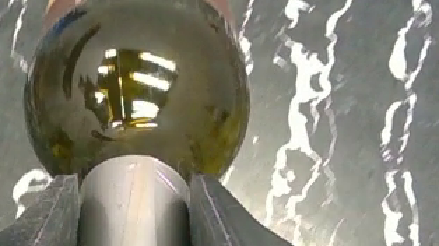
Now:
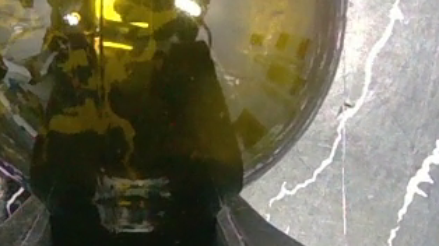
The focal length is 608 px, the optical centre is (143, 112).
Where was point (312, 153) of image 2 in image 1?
hidden
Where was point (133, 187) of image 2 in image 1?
moved
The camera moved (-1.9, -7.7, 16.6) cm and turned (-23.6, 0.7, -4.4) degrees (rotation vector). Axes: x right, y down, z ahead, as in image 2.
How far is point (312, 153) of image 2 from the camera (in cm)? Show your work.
Match in image 1: hidden, so can't triangulate
Depth by eye ≈ 15.8 cm
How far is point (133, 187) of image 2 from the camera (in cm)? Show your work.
Match in image 1: it moved, so can't triangulate
Depth by eye ≈ 10.6 cm
